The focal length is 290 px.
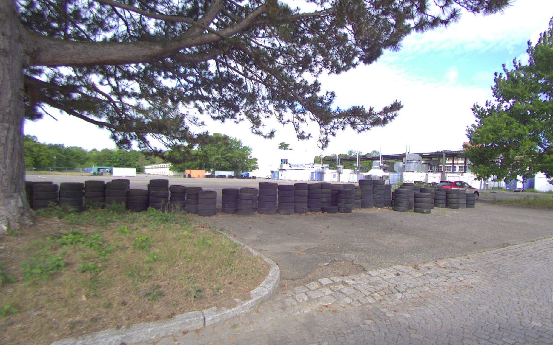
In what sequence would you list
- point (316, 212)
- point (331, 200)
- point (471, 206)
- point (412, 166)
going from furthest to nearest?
point (412, 166) → point (471, 206) → point (331, 200) → point (316, 212)

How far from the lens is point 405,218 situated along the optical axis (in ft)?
33.7

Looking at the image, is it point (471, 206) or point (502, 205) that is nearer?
point (471, 206)

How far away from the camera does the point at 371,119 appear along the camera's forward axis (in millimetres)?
7278

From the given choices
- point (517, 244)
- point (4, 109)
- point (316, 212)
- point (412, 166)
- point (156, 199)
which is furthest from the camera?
point (412, 166)

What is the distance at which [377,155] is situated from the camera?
7875 cm

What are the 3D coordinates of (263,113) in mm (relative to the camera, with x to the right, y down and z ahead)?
(-472, -2140, 11198)

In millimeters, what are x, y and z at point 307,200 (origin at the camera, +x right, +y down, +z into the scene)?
(1276, 1130, 12056)

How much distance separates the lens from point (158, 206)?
26.6 ft

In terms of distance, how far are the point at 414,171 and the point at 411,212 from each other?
55292 millimetres

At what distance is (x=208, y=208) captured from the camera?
33.2 feet

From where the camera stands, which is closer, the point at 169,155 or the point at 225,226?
the point at 225,226

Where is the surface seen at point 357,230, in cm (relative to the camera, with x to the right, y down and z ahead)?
(218, 151, 787)

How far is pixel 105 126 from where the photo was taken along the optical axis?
9431mm

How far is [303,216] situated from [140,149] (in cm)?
657

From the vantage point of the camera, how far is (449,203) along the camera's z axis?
15861 mm

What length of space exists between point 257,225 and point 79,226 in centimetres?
434

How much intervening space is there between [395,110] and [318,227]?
3.65 meters

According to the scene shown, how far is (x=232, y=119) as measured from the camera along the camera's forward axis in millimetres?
11609

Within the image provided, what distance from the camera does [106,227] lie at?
5.42 m

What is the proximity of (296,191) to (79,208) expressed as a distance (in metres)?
7.55

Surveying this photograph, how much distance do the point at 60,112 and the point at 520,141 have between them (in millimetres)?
22038

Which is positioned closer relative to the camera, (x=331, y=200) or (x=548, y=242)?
(x=548, y=242)
